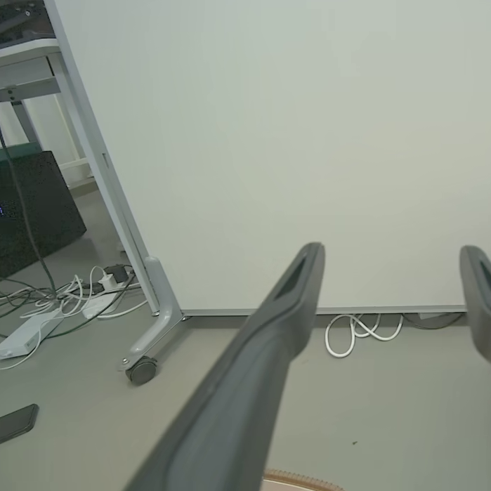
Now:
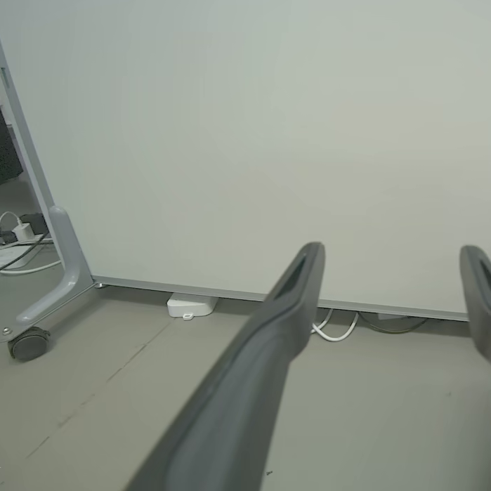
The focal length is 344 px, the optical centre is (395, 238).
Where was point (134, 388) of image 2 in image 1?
hidden
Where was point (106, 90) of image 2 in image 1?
[188, 161]
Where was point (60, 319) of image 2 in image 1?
[160, 348]
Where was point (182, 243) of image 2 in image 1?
[254, 273]
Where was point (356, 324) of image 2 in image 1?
[402, 324]
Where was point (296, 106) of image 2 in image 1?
[338, 155]
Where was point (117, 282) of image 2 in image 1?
[201, 312]
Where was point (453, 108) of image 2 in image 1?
[460, 141]
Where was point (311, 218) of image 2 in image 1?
[357, 240]
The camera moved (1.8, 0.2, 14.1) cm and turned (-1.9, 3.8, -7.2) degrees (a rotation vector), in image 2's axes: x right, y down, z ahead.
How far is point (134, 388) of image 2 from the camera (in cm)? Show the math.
In image 1: hidden, so can't triangulate
Estimated depth ≈ 59.1 cm
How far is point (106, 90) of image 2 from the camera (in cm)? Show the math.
In image 1: (188, 161)
Lens distortion: too large to triangulate
Estimated depth ≈ 56.3 cm
